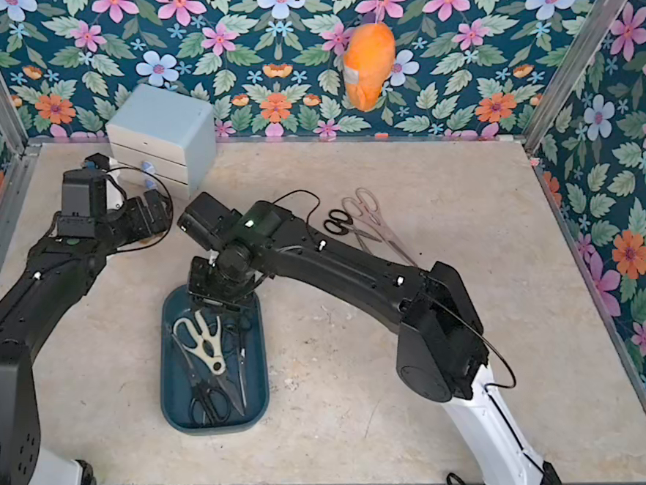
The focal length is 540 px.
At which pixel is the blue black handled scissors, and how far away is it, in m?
(202, 406), 0.846 m
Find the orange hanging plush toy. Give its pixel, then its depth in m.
(369, 66), 0.988 m
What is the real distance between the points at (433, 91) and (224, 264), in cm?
69.3
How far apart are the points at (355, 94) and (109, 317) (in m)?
0.625
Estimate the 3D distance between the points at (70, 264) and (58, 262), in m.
0.015
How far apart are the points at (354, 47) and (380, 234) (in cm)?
36.7
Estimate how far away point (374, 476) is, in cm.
79.3
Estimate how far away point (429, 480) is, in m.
0.793
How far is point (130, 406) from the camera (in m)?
0.860
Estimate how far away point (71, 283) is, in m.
0.610
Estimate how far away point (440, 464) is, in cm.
80.9
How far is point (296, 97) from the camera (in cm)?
117.9
